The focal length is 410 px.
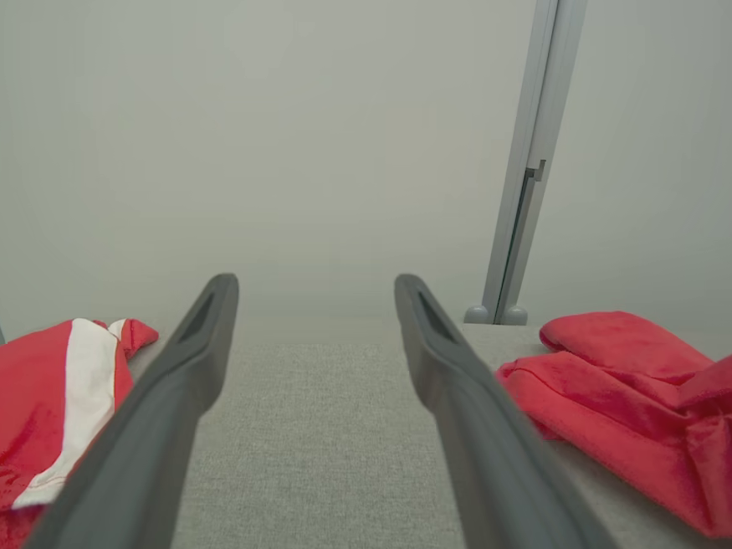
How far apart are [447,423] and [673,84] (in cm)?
75.6

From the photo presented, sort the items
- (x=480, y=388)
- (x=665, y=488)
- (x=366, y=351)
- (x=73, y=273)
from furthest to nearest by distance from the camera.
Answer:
(x=73, y=273) → (x=366, y=351) → (x=665, y=488) → (x=480, y=388)

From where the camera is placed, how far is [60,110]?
0.587 metres

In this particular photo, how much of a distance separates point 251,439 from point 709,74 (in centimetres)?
77.8

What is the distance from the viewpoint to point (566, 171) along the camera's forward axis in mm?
661

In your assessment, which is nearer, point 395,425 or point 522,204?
point 395,425

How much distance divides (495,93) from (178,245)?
0.565m

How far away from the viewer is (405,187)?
659 millimetres

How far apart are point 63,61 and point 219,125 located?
0.831ft

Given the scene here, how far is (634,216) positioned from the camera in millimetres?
694

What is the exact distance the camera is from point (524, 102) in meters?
0.617

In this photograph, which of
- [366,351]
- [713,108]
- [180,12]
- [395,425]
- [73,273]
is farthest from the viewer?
[73,273]

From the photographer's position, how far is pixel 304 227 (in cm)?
68.0

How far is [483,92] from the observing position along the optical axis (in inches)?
23.87

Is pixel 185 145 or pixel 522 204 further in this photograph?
pixel 522 204

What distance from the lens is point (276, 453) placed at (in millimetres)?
270

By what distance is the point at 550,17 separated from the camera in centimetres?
57.5

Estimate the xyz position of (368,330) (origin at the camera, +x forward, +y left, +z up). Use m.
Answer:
(0.433, -0.003, -0.059)

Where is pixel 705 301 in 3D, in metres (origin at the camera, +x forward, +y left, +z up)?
(0.761, -0.600, -0.048)

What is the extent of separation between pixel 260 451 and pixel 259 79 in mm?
521

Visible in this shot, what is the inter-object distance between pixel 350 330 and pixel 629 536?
0.873 feet

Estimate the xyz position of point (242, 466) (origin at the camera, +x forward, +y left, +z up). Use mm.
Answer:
(259, 79, -123)
